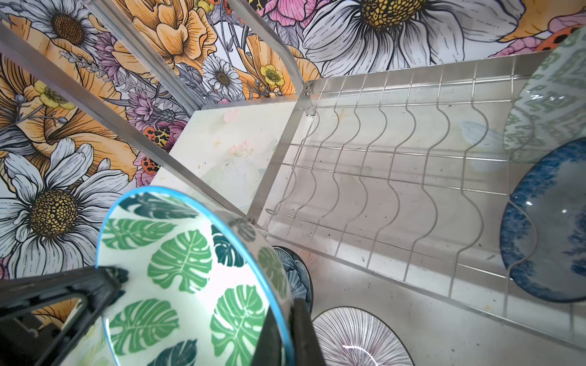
The distance between the lens and the spot at pixel (248, 81) is 56 centimetres.
The distance between the lens and the spot at pixel (160, 196) is 9 centimetres.
The distance between the lens and the spot at pixel (498, 275) is 22 centimetres.
The distance between the lens and the spot at pixel (233, 19) is 43 centimetres.
The distance between the lens and the spot at pixel (404, 80) is 32 centimetres.
The distance between the lens and the spot at pixel (212, 288) is 14 centimetres.
The depth of the spot at pixel (53, 230) is 49 centimetres.
The distance from the spot at pixel (53, 230) to the spot at pixel (248, 81) is 59 centimetres.
